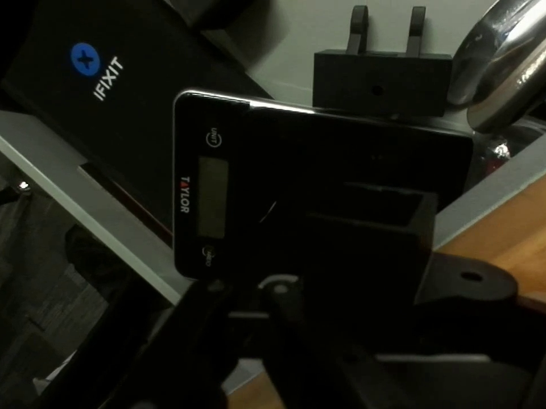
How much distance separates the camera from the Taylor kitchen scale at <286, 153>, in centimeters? 26.7
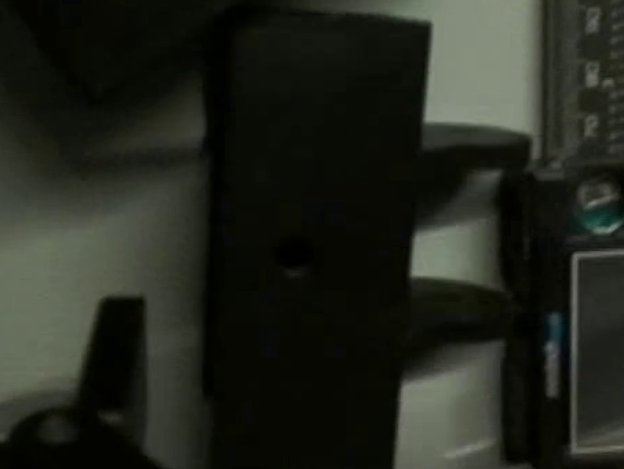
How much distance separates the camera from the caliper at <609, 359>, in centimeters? 19.4
